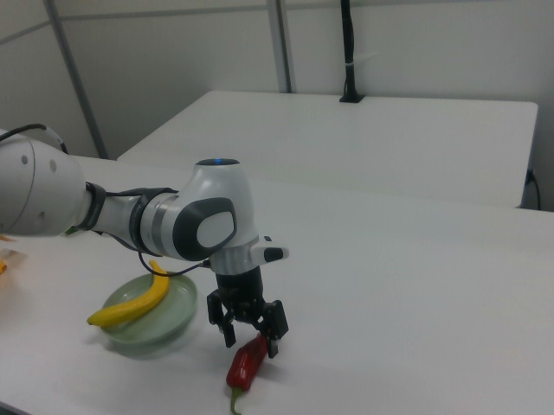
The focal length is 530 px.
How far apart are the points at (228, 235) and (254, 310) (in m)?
0.168
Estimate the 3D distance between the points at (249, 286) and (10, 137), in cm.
43.2
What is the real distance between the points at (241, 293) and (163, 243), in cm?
17.4
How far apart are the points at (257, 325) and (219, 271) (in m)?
0.116
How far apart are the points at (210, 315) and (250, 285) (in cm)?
12.8
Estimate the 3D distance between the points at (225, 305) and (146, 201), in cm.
24.3
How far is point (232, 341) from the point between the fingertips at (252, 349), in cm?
4.3
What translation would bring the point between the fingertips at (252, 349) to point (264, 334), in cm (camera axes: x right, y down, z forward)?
2.2, -3.9, -4.9
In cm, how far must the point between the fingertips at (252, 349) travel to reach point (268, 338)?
6.7
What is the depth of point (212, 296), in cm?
91.3
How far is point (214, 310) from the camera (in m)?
0.919
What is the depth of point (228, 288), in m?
0.843
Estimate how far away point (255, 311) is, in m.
0.866
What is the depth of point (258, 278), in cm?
86.0
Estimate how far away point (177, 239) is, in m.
0.718
